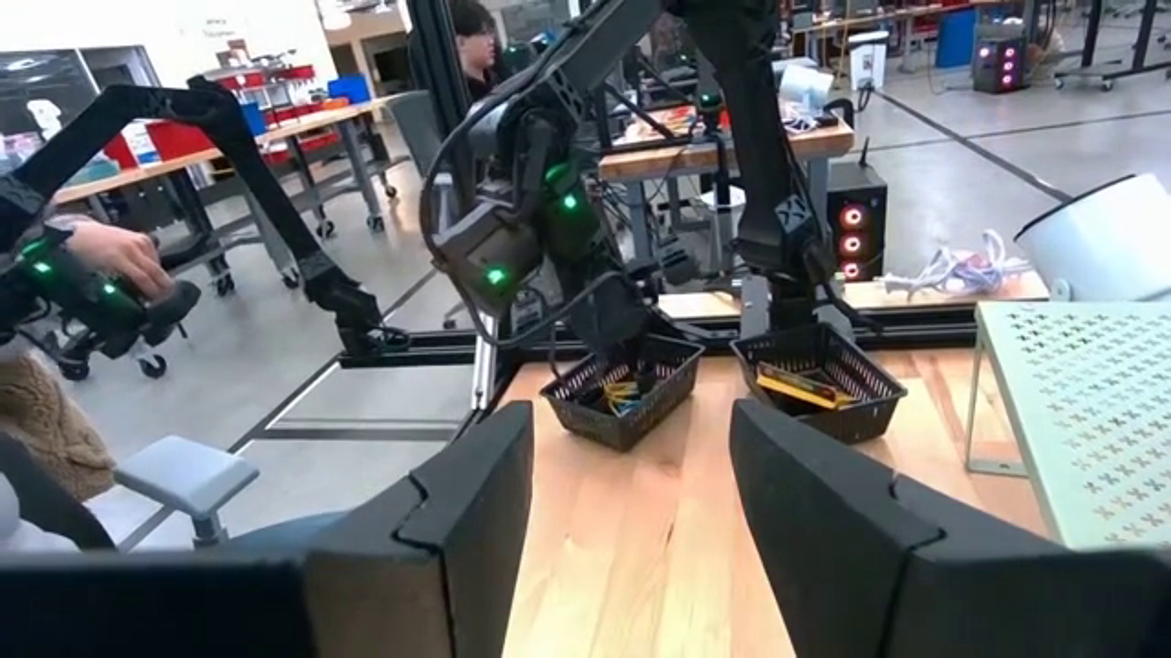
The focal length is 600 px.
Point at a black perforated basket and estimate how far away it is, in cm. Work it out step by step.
Location: (807, 350)
Edges: (749, 338), (892, 416)
Span in the image = sqrt((892 - 749)^2 + (416 - 338)^2) = 163 px
Actual span: about 16.9 cm
Depth = focal length * actual span / span in the image = 600 * 16.9 / 163 = 62.2 cm
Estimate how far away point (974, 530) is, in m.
0.061
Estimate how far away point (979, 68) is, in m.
5.586
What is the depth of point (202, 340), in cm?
347.4
